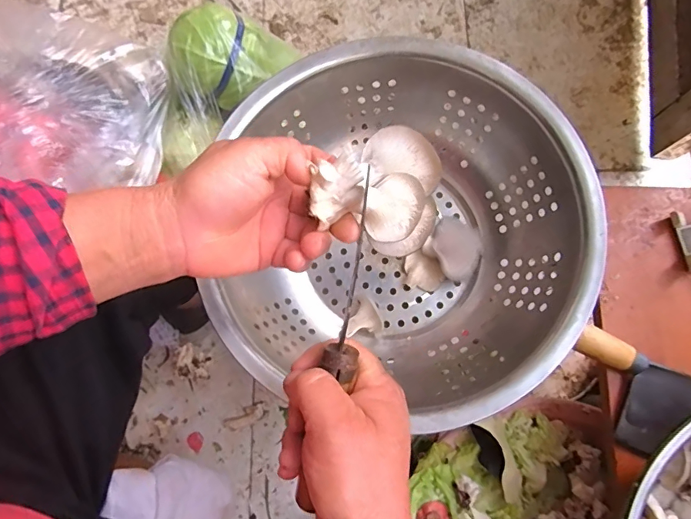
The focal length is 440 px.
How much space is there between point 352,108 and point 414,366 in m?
0.283

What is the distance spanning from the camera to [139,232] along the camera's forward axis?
247mm

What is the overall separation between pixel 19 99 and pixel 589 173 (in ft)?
1.978

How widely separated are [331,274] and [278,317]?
81 mm

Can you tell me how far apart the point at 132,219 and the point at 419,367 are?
315 millimetres

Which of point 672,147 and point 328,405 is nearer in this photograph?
point 328,405

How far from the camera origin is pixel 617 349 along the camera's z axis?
0.438m

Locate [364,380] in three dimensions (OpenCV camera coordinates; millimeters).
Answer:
(12, 74, 268)

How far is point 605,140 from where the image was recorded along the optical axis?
79.0 centimetres

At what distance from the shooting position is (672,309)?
1.535 ft

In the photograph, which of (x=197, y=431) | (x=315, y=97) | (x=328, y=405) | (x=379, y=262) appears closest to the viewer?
(x=328, y=405)

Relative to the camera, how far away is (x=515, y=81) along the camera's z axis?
412 millimetres

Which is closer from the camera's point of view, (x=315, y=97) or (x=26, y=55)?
(x=315, y=97)

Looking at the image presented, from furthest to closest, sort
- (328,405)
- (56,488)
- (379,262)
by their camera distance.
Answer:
(379,262)
(56,488)
(328,405)

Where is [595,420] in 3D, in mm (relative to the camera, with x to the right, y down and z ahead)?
(303, 196, 533)

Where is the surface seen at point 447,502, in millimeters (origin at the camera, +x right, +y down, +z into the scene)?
(118, 281, 508)

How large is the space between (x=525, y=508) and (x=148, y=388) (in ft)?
1.830

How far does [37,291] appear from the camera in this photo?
0.229 meters

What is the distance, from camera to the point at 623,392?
44.6 cm

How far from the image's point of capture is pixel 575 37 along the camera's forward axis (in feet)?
2.740

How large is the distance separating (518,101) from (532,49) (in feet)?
1.710

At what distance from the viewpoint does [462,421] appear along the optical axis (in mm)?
353

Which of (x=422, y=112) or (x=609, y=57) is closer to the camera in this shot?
(x=422, y=112)
